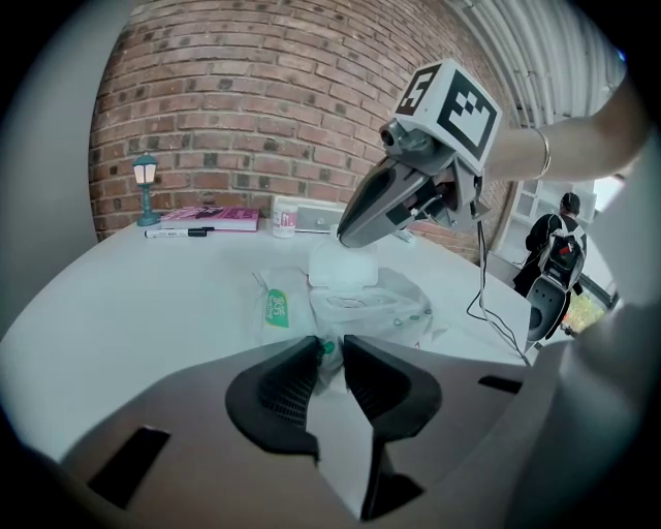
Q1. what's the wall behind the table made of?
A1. It looks like it's made of brick.

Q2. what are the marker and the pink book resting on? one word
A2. Table

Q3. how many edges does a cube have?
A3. A cube has 12 edges.

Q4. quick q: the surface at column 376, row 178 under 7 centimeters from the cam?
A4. Nope.

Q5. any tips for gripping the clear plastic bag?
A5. Pinch a loose fold gently and lift slowly so the thin plastic doesn't tear or slip.

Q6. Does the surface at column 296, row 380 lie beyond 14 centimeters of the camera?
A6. Nope.

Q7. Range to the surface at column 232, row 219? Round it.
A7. ~31 centimeters.

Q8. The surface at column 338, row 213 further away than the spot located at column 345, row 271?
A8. Yep.

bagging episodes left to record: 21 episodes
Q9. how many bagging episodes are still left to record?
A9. There are 21 episodes left to record.

